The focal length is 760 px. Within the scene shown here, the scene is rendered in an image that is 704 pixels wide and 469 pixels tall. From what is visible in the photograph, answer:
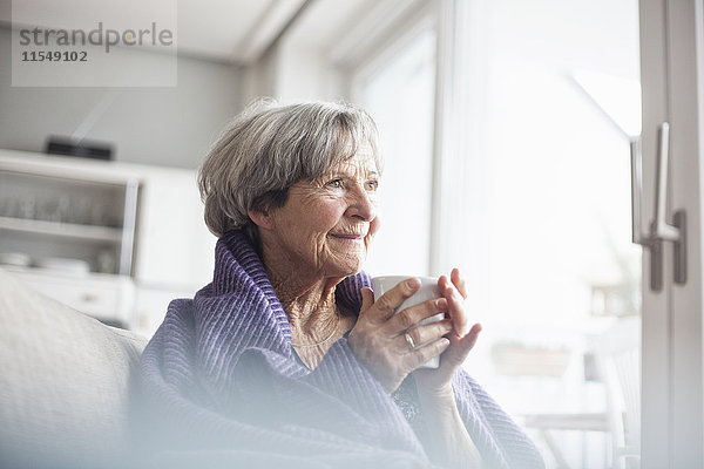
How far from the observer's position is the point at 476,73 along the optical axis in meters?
3.09

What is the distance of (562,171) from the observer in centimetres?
400

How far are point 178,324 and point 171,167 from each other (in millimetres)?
4164

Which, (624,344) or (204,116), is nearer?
(624,344)

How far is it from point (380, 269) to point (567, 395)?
1.30 meters

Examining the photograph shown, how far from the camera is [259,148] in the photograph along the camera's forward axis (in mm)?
1136

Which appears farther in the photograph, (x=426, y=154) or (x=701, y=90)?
(x=426, y=154)

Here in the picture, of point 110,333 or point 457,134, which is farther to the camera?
point 457,134

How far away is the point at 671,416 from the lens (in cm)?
140

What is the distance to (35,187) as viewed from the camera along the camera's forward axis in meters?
4.62

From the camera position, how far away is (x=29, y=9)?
4449 mm

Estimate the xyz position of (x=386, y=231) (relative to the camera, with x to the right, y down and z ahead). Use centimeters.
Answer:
(19, -2, 420)

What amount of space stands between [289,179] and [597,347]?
1716 mm

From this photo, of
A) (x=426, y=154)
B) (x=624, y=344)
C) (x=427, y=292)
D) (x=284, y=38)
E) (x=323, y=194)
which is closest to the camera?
(x=427, y=292)

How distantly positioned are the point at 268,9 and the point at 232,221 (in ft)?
11.3

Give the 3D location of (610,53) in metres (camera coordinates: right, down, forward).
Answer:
(0.96, -0.67, 2.81)

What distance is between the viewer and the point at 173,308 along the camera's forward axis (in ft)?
3.40

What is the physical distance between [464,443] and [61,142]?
13.5 ft

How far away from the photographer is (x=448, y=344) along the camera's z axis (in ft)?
3.11

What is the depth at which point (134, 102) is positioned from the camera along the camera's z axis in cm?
494

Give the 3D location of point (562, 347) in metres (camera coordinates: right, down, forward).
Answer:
(1.11, 0.59, 3.97)

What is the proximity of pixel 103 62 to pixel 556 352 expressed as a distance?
331cm

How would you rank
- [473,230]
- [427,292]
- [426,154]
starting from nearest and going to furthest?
[427,292] → [473,230] → [426,154]
